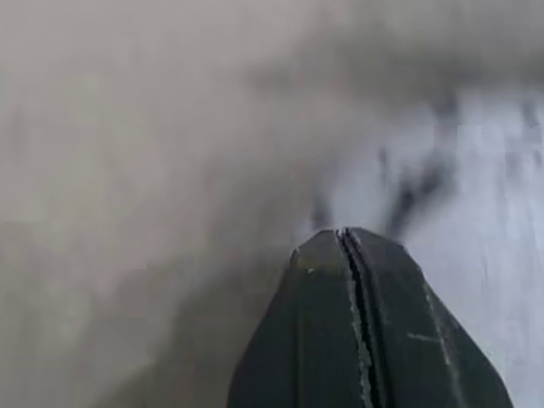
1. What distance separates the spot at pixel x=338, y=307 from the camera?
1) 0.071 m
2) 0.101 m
1
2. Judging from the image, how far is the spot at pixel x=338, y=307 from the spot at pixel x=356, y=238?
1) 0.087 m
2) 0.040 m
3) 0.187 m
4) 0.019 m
4
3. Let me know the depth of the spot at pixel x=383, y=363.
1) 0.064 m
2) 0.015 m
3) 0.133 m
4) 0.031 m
1
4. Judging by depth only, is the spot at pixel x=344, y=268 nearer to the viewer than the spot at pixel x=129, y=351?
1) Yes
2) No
1
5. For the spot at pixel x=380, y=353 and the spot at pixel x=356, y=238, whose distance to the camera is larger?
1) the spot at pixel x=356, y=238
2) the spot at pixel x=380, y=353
1
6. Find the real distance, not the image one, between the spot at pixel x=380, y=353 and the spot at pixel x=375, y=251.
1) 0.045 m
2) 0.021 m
2
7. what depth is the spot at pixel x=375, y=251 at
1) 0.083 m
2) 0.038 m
1
